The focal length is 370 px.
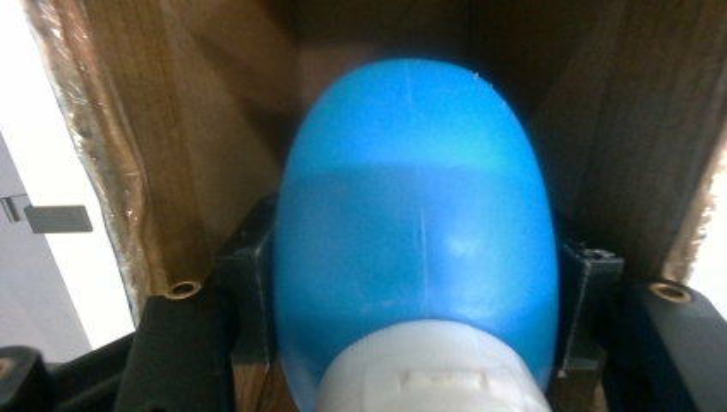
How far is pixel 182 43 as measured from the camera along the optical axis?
0.264ft

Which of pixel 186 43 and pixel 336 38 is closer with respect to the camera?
pixel 186 43

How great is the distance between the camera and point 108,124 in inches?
2.32

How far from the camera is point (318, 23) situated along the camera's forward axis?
0.203 metres

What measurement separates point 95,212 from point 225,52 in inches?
9.04

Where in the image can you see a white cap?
[429,378]

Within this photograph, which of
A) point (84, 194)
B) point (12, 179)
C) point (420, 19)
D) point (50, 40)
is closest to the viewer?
point (50, 40)

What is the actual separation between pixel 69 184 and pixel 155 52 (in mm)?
252

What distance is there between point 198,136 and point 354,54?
0.473ft

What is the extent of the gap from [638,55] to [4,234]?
697 millimetres

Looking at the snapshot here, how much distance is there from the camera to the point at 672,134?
0.070m

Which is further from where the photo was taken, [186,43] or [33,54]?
[33,54]

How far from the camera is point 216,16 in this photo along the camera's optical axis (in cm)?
9.8

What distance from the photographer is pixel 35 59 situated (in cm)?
22.5

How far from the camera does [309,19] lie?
7.94 inches

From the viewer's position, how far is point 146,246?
0.221ft

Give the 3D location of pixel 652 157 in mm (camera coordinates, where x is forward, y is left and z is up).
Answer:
(75, -59, 10)

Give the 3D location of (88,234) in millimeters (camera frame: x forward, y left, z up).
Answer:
(274, 205, -21)

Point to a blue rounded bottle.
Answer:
(412, 206)
